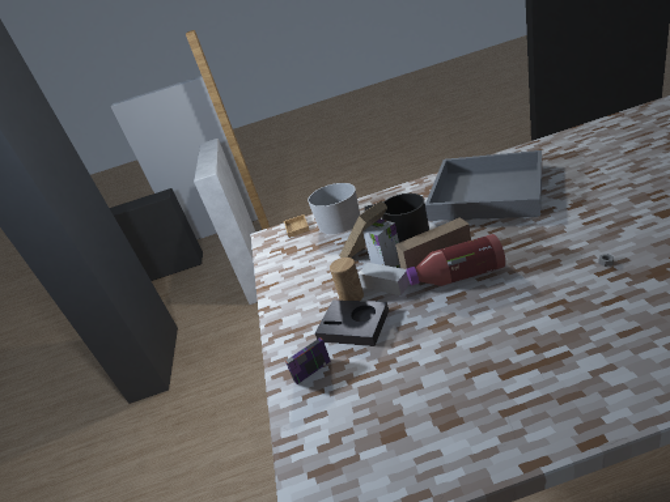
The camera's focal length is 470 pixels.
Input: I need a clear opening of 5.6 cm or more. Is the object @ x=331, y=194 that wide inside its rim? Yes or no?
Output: yes
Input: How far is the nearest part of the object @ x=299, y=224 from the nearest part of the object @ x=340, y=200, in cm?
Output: 2.1 cm
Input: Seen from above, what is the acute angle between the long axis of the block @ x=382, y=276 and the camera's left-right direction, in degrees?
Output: 36 deg
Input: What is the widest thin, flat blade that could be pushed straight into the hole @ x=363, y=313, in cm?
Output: 4.2 cm
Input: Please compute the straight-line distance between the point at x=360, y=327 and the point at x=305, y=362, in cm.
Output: 10.6 cm
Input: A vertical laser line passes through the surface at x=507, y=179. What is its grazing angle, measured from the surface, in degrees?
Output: 90 deg
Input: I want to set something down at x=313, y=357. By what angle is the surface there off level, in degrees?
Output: 89 deg
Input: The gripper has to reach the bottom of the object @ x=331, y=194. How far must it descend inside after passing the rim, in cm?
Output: 7.2 cm
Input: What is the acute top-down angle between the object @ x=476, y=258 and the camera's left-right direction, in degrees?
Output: 8 deg
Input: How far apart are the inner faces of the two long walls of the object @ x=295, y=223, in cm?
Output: 4.7 cm
